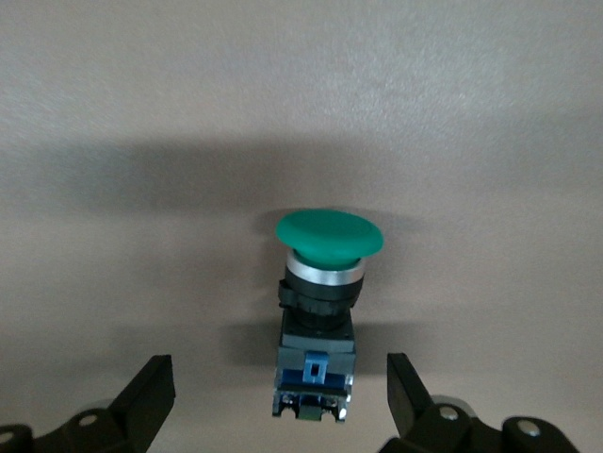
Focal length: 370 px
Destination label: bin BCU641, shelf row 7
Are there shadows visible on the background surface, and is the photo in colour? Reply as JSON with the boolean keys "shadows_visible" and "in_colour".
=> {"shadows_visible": true, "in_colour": true}
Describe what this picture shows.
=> A push button with a green mushroom-shaped cap and a dark body sits on a plain pale surface between two black gripper fingers.
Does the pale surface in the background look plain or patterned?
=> plain, with a slight sheen
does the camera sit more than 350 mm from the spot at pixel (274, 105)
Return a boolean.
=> false
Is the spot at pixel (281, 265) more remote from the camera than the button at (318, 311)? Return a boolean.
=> true
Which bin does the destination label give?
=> BCU641
